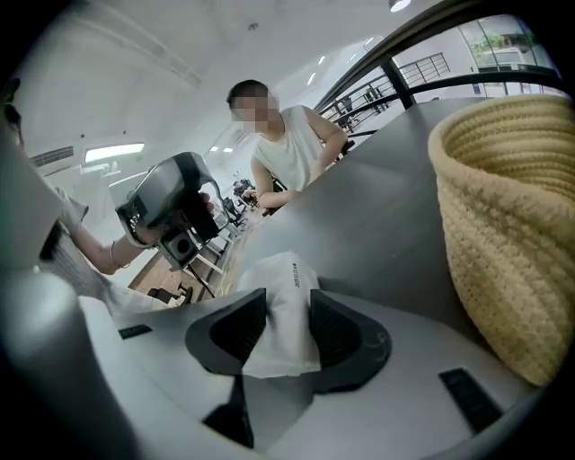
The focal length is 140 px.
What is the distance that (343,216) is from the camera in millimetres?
210

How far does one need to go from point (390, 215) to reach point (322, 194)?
7.15 inches

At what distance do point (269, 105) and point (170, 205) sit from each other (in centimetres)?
64.0

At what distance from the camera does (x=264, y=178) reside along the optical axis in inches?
29.42

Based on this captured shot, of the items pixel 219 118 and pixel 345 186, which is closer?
pixel 345 186

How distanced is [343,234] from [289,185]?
67.7 cm

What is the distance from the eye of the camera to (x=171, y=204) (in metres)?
0.103

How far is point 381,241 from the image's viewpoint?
137 millimetres

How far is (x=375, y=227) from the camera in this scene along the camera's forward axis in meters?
0.154

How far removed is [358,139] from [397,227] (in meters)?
1.177

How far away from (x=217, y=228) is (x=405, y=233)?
9.01 inches

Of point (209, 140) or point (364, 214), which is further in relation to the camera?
point (209, 140)

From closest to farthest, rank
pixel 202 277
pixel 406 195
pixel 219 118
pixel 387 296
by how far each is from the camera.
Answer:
pixel 387 296 → pixel 406 195 → pixel 219 118 → pixel 202 277

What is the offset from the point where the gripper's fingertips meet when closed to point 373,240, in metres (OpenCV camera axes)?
(0.105, -0.037, 0.039)

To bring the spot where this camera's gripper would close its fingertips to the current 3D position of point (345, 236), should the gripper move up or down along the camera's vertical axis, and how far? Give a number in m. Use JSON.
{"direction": "up", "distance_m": 0.039}

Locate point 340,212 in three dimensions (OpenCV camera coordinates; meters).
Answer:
(0.086, -0.023, 0.221)

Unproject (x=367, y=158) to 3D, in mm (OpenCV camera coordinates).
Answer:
(178, -156, 271)

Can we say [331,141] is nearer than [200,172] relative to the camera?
No

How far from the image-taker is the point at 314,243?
21.7 cm

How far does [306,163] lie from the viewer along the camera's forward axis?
687 mm

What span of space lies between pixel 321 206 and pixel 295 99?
5779 mm

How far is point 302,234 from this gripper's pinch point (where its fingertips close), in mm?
158

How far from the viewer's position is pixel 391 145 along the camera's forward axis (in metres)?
0.235

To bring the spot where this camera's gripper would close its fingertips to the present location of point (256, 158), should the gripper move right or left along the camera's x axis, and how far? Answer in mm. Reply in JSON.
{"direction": "left", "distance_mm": 178}

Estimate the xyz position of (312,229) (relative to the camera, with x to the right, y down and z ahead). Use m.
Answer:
(0.041, 0.006, 0.246)

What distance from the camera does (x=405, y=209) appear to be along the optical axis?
0.441 ft

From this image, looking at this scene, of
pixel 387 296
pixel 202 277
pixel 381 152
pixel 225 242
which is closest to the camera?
pixel 387 296
